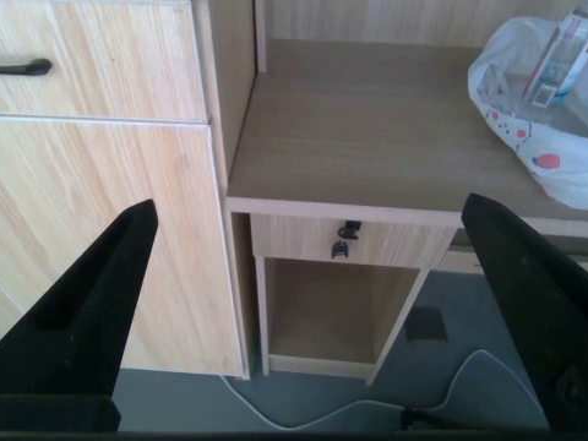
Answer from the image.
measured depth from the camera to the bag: 51.0 cm
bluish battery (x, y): not in the image
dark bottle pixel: no dark bottle visible
